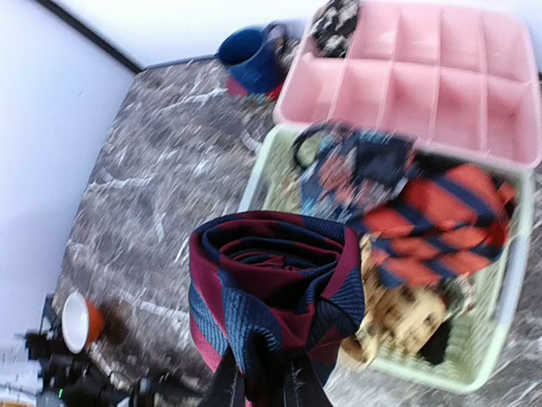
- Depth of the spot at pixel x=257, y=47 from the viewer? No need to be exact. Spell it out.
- Seventeen inches.
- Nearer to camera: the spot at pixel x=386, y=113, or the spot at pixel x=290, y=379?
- The spot at pixel x=290, y=379.
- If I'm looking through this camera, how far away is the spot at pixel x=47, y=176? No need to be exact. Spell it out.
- Twenty-four inches.
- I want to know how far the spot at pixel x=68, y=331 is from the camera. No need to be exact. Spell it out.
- Nineteen inches.
